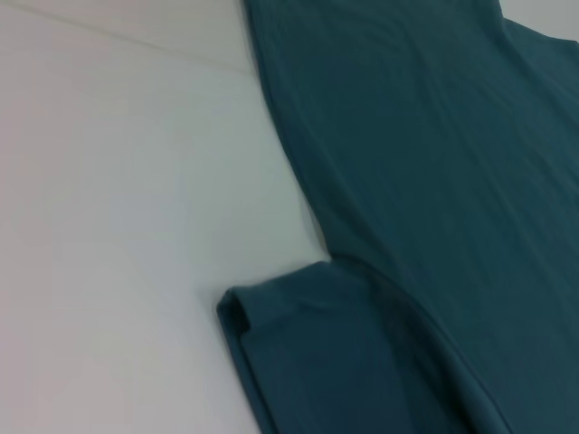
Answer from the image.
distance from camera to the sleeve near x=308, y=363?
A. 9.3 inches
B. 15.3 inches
A
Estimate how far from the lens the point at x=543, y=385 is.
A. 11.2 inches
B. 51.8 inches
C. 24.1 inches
A
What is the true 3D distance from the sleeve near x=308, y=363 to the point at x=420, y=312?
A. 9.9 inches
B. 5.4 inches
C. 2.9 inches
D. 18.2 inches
C
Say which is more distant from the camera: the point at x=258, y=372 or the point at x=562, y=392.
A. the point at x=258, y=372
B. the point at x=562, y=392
B
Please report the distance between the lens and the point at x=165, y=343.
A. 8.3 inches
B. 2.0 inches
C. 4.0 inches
A
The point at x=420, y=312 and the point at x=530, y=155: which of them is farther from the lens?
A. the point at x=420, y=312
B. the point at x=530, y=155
B
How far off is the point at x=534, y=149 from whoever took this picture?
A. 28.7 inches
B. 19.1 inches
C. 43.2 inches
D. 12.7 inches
B
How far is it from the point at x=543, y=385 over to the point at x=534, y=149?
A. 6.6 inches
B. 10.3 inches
B
